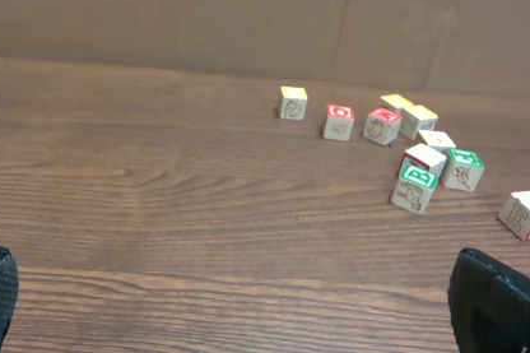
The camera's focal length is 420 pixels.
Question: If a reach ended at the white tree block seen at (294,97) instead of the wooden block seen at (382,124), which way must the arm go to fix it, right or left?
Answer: right

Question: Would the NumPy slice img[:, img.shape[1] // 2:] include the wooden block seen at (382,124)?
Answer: yes

